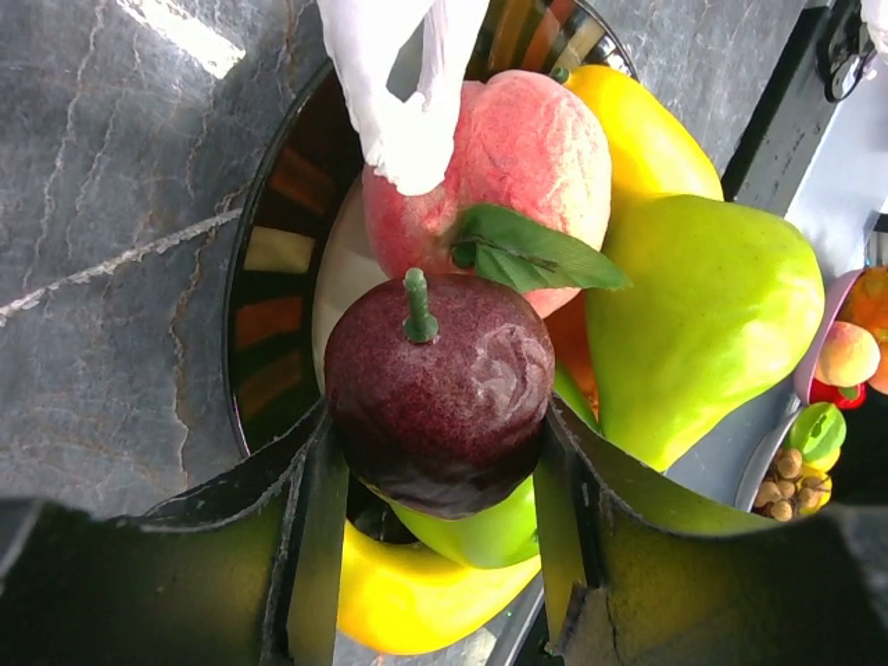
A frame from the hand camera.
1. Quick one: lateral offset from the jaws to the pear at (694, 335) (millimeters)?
Around 65 millimetres to the right.
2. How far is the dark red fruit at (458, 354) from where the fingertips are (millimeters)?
42 millimetres, roughly.
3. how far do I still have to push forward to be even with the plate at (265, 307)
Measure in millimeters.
18 millimetres or so.
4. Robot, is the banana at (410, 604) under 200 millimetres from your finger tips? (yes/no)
Yes.
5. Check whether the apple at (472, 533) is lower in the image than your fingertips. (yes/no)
Yes.
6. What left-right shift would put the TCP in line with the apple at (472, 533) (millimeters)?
It's 8 millimetres to the right.
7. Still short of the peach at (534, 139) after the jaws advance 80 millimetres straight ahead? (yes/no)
No.
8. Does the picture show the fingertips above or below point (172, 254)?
In the picture, the fingertips are below point (172, 254).
